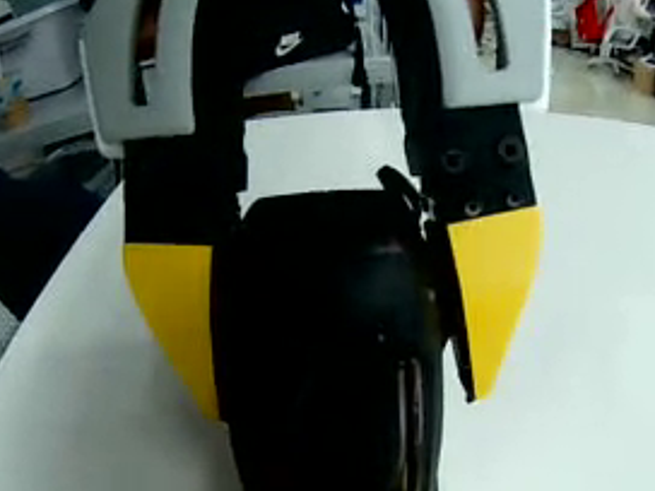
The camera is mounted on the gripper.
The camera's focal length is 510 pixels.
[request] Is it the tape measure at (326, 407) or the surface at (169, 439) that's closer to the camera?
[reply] the tape measure at (326, 407)
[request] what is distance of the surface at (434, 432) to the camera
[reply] 9.9cm
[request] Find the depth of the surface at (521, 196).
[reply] 10.5cm
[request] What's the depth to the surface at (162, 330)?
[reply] 11.2cm
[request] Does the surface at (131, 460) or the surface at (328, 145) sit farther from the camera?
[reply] the surface at (328, 145)
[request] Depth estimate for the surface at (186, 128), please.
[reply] 10.4cm
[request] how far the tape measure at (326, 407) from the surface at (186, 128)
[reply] 6.5cm
